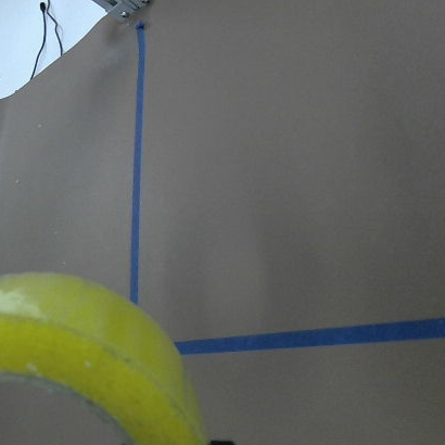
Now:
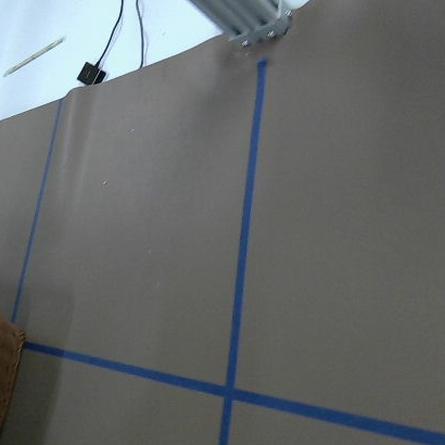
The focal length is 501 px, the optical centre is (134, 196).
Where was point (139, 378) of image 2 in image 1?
hidden
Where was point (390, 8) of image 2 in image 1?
out of view
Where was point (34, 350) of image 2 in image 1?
out of view
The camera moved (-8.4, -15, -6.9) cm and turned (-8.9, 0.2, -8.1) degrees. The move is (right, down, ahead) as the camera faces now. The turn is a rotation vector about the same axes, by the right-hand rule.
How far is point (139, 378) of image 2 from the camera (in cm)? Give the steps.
In image 1: hidden, so can't triangulate
Estimated depth: about 54.2 cm
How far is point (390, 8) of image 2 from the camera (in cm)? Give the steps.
In image 1: out of view, so can't triangulate
Estimated depth: about 49.6 cm
